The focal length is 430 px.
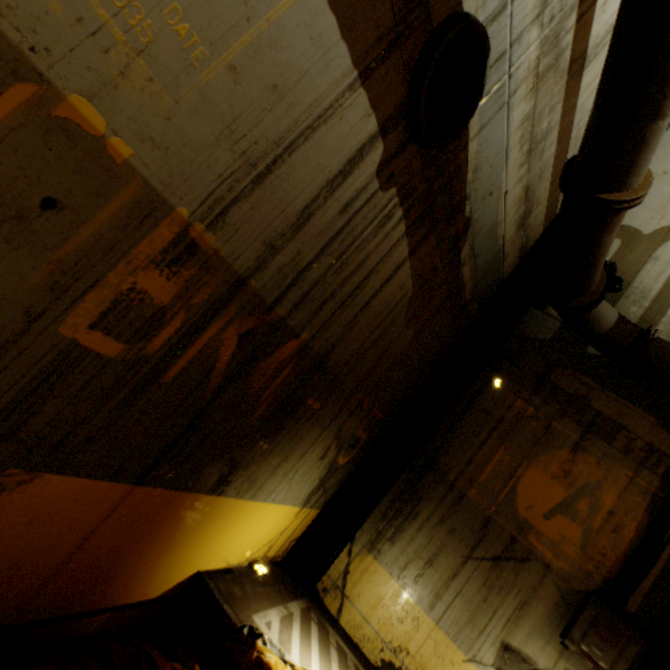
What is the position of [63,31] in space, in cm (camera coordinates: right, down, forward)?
(-86, -97, 134)

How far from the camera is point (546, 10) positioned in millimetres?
3123

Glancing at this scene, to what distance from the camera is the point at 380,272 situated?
353 centimetres

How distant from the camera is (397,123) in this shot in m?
2.66

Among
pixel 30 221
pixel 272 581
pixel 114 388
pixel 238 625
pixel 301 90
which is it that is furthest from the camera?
pixel 272 581

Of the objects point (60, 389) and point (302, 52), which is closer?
point (302, 52)

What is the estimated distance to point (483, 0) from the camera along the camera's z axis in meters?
2.58

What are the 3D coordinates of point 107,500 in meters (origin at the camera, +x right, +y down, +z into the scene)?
(-1.36, 0.99, 2.73)

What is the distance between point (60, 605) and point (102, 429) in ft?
4.82

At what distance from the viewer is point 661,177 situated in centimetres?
621

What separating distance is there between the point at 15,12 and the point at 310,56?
1.16 m

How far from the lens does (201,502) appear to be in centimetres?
352

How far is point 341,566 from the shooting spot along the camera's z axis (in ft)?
18.4

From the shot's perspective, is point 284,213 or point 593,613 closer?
point 284,213

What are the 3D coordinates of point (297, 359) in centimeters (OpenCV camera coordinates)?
(-28, 18, 336)

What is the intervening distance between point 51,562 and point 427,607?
13.5 ft

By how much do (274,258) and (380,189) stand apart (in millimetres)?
942

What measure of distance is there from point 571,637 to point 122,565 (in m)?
4.35

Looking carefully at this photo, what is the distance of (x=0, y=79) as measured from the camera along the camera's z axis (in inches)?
51.8

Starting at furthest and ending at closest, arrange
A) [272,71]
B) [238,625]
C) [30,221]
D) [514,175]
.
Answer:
[514,175], [238,625], [272,71], [30,221]

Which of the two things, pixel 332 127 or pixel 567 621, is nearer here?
pixel 332 127

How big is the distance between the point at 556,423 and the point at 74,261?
551 cm

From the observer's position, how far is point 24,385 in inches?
76.5
